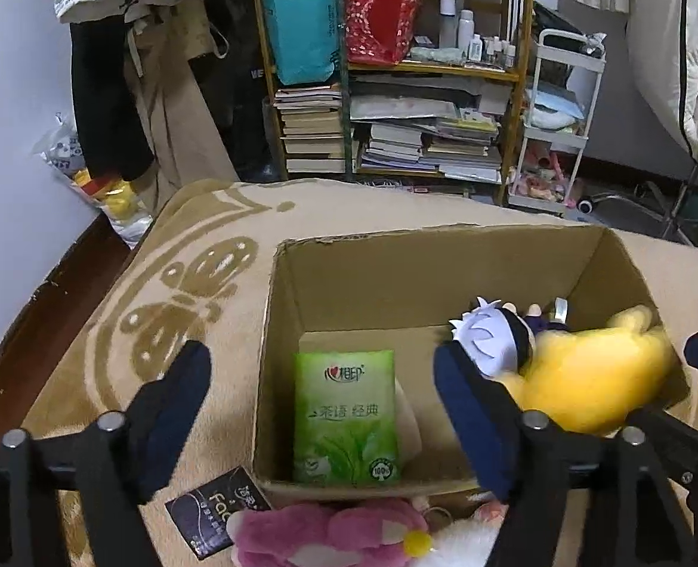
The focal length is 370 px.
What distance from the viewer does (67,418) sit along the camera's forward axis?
25.8 cm

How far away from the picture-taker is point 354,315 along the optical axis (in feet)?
0.936

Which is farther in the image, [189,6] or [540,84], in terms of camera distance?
[540,84]

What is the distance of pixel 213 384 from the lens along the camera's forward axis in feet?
0.936

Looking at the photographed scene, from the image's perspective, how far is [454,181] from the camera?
3.494 feet

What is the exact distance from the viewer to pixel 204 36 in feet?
2.472

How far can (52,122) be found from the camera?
0.718m

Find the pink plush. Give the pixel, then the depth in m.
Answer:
[323,540], 0.166 m

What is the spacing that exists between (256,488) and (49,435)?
22.6 cm

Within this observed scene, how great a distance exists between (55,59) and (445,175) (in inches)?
47.79

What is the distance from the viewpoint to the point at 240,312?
0.335 m

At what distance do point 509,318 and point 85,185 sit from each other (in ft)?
3.394

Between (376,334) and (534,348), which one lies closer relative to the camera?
(534,348)

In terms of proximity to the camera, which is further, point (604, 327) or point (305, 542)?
point (604, 327)

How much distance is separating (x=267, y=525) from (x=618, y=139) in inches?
61.45

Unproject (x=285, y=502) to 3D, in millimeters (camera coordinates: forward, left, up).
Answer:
(221, 41, -153)

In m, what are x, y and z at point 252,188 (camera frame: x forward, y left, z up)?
(0.498, 0.136, 0.134)

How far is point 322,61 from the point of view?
31.14 inches
